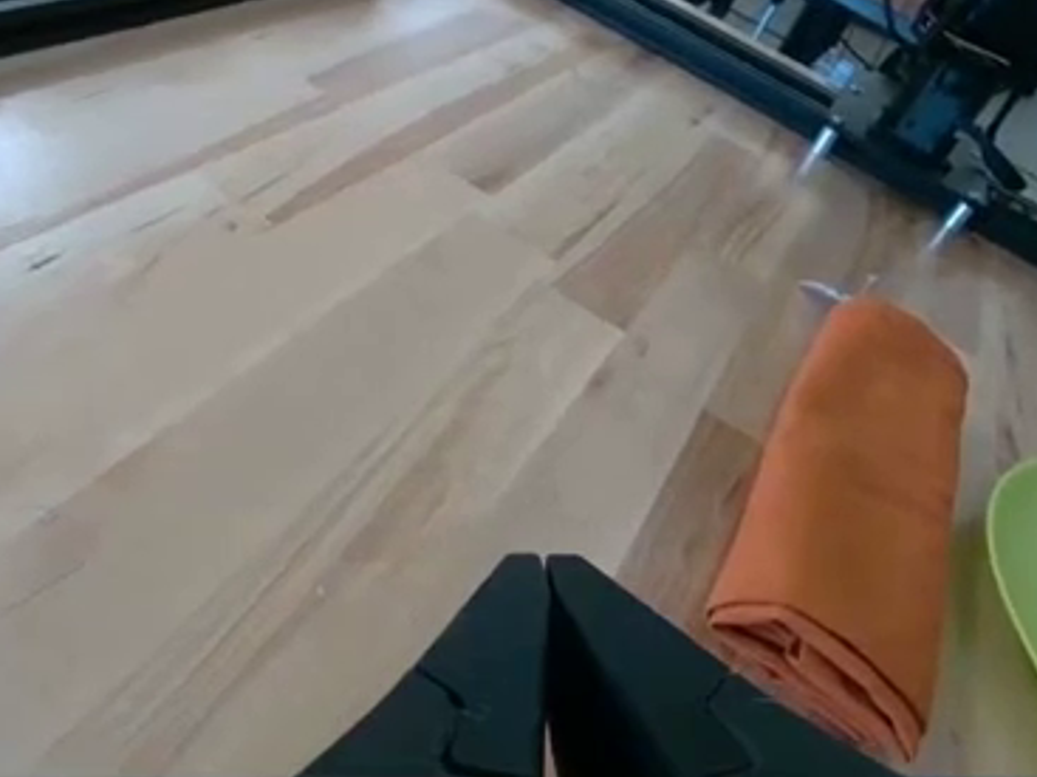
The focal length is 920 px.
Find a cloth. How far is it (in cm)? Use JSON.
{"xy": [854, 524], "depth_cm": 31.7}
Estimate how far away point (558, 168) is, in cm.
49.3
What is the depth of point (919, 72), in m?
0.647
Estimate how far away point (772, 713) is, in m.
0.067
